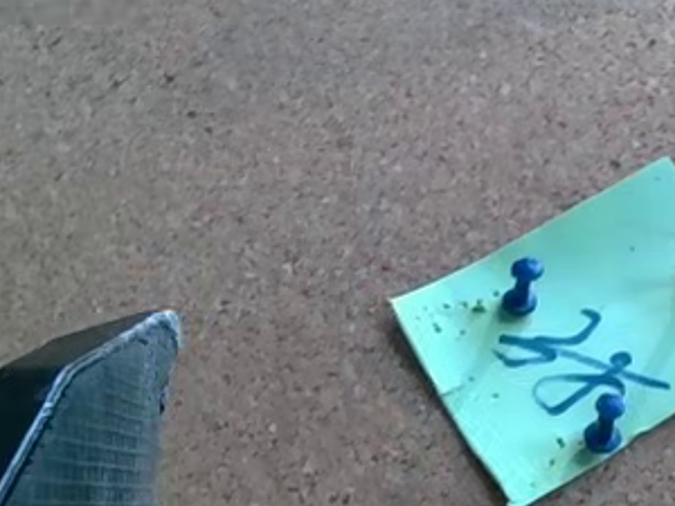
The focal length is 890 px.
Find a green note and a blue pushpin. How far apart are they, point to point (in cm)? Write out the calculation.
Green note: pixel (622, 327), depth ≈ 19.2 cm
Blue pushpin: pixel (527, 270), depth ≈ 19.1 cm
Offset across the image ≈ 2.4 cm
Depth offset = 19.2 − 19.1 = 0.1 cm
Total distance = √(offset across the image² + depth offset²) = √(2.4² + 0.1²) = 2.4 cm
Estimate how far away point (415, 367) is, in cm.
19.0
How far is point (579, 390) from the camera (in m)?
0.185
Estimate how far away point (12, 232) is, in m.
0.211
